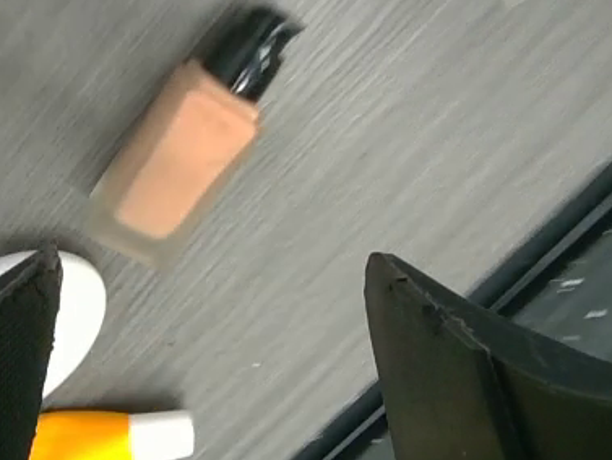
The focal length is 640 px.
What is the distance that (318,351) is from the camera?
0.31 metres

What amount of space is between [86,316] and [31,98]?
0.285 feet

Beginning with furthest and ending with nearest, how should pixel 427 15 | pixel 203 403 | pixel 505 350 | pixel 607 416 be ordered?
pixel 203 403
pixel 427 15
pixel 505 350
pixel 607 416

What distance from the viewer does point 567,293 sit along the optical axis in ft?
1.11

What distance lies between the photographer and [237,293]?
28.2cm

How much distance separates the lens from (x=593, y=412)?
66 millimetres

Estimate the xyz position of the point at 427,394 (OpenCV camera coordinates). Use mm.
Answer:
(20, 28, 113)

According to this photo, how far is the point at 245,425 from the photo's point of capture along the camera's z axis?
1.050ft

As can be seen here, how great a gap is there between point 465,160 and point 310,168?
0.07 metres

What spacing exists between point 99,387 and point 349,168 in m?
0.15

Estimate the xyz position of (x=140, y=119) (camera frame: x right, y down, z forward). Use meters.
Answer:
(-0.062, -0.041, 0.231)

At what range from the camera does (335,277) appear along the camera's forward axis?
29.3 centimetres

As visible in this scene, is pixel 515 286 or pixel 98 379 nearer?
pixel 98 379

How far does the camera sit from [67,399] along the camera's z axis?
28.3 centimetres

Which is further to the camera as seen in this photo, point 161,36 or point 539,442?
point 161,36

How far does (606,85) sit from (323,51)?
130 mm

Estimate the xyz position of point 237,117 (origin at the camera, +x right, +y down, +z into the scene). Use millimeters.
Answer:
(-24, -39, 216)

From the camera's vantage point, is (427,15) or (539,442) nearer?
(539,442)

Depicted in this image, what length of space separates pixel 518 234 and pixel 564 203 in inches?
0.99

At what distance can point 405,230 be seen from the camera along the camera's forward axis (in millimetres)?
292

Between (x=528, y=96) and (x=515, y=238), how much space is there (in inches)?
2.72

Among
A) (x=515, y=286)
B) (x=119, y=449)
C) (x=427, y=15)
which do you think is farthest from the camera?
(x=515, y=286)

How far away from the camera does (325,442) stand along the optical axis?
1.122ft
